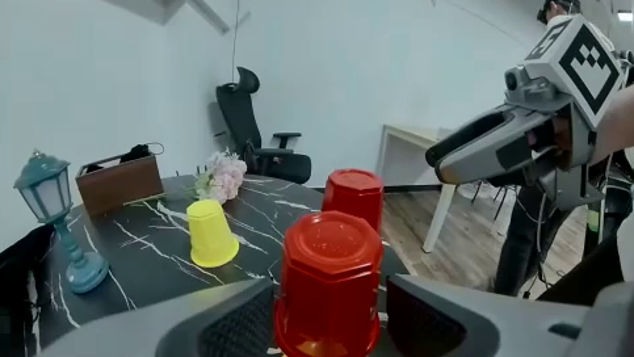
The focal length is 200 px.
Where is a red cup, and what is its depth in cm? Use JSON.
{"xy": [355, 192], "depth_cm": 14.9}
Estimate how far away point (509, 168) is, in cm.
12.5
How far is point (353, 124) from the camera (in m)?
1.76
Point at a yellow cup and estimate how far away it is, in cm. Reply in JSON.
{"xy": [214, 243], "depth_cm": 24.2}
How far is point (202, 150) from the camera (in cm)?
111.4
